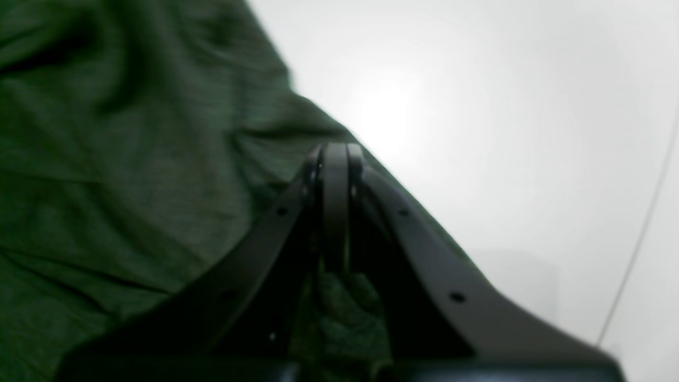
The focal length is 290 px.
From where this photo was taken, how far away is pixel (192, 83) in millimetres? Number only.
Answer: 129
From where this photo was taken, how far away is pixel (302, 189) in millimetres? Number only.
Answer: 91
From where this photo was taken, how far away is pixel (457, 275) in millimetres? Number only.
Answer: 62
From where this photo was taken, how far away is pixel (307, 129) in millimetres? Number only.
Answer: 132
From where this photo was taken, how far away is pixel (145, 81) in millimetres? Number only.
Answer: 132
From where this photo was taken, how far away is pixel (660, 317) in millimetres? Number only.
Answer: 149
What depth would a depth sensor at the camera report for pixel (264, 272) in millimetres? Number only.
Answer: 63
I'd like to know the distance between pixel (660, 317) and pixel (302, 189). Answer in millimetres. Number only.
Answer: 200
